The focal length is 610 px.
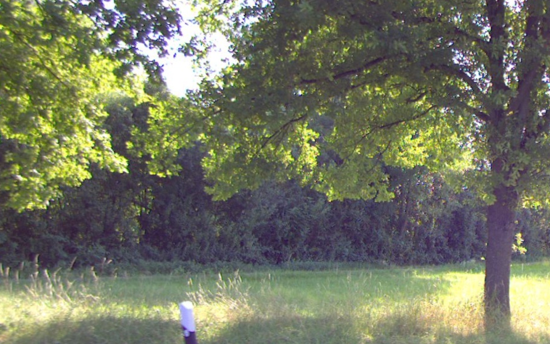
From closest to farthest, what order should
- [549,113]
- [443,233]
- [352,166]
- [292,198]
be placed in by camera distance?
[549,113]
[352,166]
[292,198]
[443,233]

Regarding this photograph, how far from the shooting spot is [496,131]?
11692 millimetres

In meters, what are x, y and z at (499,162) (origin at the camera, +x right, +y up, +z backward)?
(4.24, 0.21, -11.09)

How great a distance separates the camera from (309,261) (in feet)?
103

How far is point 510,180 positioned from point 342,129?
4.94 meters

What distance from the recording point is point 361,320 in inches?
401

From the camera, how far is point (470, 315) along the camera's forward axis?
11.0m

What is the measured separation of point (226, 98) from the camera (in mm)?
11551

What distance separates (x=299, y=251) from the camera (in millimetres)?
32661

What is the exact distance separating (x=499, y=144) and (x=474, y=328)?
3327mm

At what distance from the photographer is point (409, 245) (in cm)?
4069

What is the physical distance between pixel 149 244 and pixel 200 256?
7.78ft

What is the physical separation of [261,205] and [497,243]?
22.2m

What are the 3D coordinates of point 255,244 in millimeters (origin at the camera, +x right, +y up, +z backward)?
(-902, -3455, -30571)

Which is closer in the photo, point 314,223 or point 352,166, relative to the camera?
point 352,166

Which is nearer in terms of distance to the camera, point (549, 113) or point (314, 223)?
point (549, 113)

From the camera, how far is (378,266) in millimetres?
30330

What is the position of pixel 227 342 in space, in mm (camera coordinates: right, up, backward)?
(-589, -2038, -7609)

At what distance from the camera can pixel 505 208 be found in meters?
12.0

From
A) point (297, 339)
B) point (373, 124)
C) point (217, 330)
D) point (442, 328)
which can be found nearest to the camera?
point (297, 339)

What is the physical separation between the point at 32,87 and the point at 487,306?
8.86 metres

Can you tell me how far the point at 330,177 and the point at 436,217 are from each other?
29.1m
